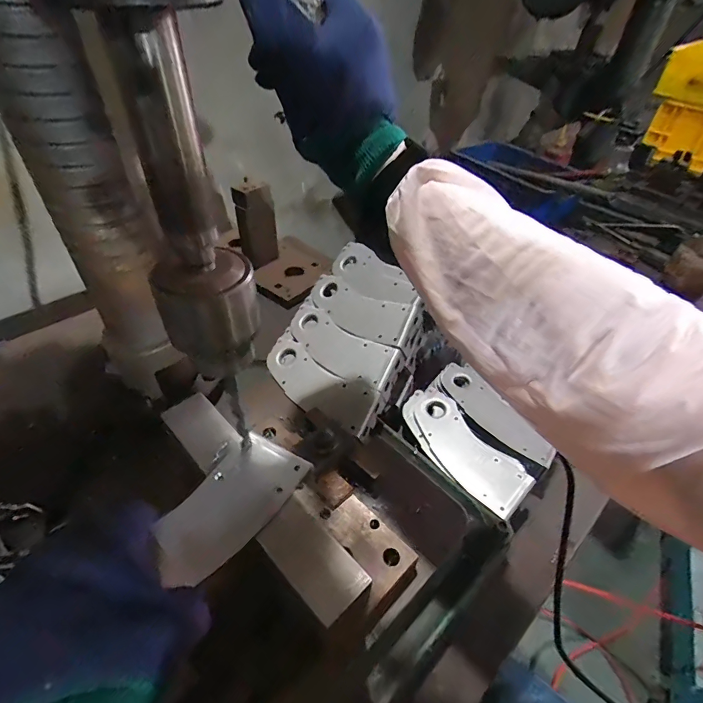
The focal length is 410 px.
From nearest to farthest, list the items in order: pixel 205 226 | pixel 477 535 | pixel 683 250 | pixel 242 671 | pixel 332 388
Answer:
pixel 205 226, pixel 242 671, pixel 477 535, pixel 332 388, pixel 683 250

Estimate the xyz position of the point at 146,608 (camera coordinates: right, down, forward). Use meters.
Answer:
(-0.114, 0.142, 0.229)

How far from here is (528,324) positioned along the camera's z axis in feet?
0.778

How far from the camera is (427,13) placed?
1.703 m

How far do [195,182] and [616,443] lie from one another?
9.53 inches

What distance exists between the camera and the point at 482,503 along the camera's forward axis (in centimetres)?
45.7

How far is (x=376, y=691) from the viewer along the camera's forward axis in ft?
1.153

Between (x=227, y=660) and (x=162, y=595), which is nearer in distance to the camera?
(x=162, y=595)

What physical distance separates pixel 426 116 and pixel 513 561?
5.512 feet

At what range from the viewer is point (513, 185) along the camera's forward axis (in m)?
0.988

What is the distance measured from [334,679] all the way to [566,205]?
1019 millimetres

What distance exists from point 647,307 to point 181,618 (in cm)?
30.5

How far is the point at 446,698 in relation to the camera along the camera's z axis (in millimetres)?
364

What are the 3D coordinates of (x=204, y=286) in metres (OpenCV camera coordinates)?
(-0.076, -0.033, 0.213)

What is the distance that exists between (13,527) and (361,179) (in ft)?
1.498

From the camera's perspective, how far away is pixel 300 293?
30.09 inches

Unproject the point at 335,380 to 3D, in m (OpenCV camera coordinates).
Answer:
(-0.020, 0.036, 0.515)

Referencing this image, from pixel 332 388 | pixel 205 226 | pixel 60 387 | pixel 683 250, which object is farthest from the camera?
pixel 683 250

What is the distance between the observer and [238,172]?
1.220 m

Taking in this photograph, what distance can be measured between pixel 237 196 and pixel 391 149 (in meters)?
0.543

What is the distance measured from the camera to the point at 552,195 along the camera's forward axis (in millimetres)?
940

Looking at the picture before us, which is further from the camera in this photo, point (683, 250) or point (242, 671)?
point (683, 250)
